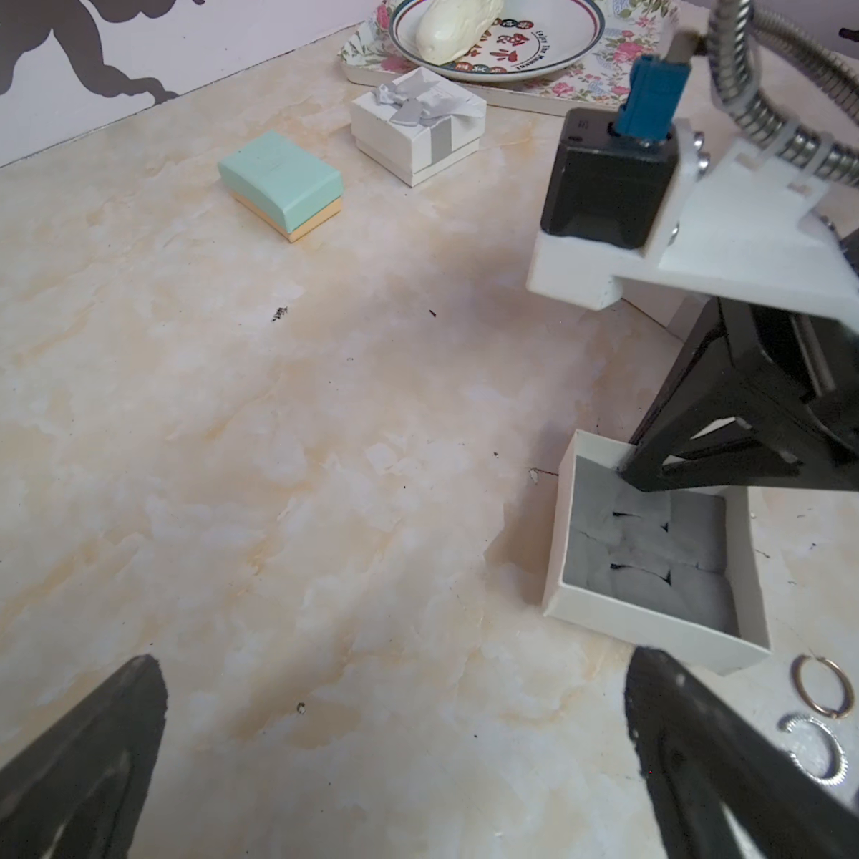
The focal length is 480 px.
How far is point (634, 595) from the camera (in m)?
0.198
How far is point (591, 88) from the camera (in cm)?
43.2
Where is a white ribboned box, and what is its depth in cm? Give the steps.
Pixel: (419, 144)
Endpoints: (365, 153), (472, 93)
Apparent size = √((472 - 365)² + (153 - 93)²) = 123 px
Real size ≈ 9.0 cm
Distance = focal length · real size / apparent size = 480 · 9.0 / 123 = 35.1 cm
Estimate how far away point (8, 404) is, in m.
0.279
